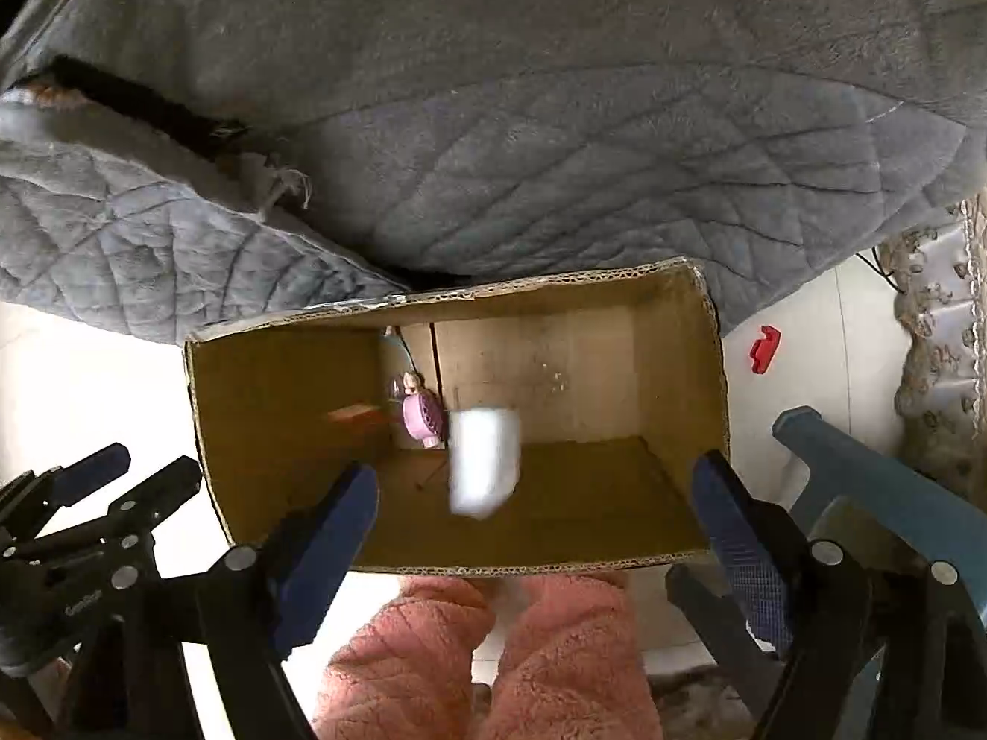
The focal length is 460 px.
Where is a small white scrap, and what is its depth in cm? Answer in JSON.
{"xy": [483, 437], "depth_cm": 63.1}
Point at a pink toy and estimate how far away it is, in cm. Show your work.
Pixel: (425, 419)
Opposite edges: (419, 376), (427, 448)
Apparent size = √((427 − 419)² + (448 − 376)²) = 72 px
True size ≈ 10.1 cm
Depth = focal length × true size ÷ apparent size = 460 × 10.1 ÷ 72 = 64.5 cm
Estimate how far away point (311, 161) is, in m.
0.154
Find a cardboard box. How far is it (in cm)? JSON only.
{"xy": [607, 362], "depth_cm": 62.8}
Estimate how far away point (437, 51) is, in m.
0.105
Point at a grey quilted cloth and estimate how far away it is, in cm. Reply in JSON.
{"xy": [520, 50], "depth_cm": 11.0}
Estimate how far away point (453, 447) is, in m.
0.626
